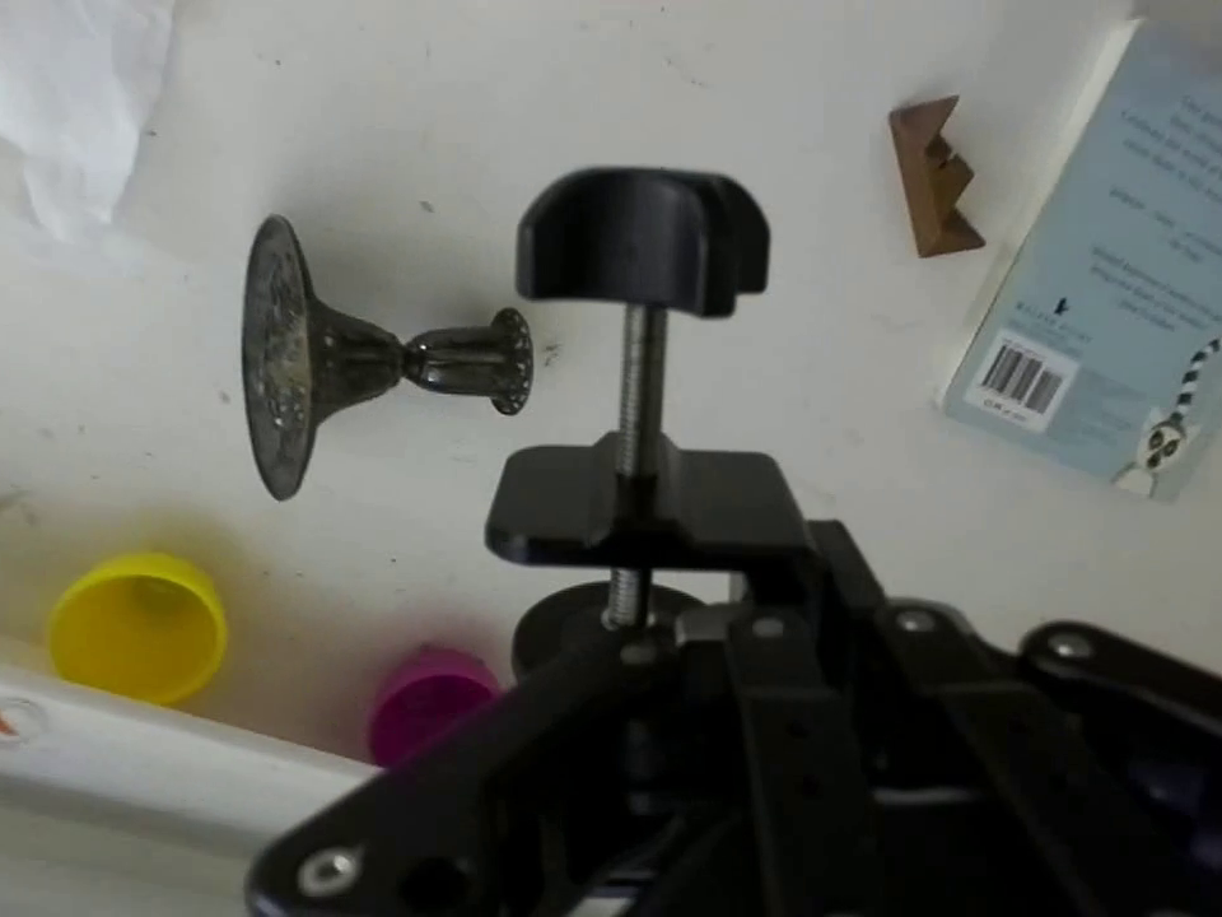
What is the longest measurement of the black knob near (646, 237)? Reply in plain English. 0.037 metres end to end.
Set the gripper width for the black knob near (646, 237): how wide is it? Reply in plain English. 0.018 metres or so.
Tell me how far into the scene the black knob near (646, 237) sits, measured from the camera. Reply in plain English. 0.130 metres.
